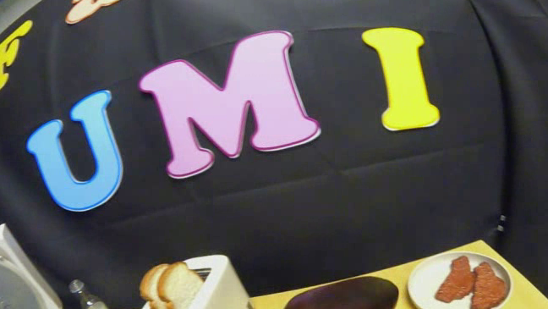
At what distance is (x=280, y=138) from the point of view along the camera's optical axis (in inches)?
23.92

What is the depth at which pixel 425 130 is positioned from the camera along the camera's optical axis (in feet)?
2.036

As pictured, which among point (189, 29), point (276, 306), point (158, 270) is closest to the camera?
point (158, 270)

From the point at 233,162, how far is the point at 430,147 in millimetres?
496

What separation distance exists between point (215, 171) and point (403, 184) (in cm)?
46.7

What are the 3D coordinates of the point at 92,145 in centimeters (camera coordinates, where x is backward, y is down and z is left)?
(-58.2, -5.8, 46.2)

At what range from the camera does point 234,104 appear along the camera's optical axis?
1.958ft

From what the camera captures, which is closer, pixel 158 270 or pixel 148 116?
pixel 158 270

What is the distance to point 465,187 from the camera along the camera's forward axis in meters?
0.641

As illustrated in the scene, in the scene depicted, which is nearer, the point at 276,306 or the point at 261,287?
the point at 276,306

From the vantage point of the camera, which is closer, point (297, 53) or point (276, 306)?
point (276, 306)

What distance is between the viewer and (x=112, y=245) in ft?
1.993

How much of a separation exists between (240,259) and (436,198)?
0.565 meters

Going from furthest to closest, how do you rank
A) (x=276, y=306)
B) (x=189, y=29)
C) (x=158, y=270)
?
(x=189, y=29)
(x=276, y=306)
(x=158, y=270)

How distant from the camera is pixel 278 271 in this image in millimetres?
629

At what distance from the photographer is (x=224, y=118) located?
1.962 ft

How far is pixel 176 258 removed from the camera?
619mm

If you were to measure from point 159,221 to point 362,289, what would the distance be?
0.644 meters

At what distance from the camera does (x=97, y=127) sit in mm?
578

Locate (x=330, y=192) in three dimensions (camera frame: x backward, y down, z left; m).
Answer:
(-0.623, 0.100, -0.133)

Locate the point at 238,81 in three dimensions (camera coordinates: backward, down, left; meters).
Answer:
(-0.593, -0.190, 0.082)

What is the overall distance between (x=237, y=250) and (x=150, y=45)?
2.043 feet

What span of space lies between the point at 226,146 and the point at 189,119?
0.112m
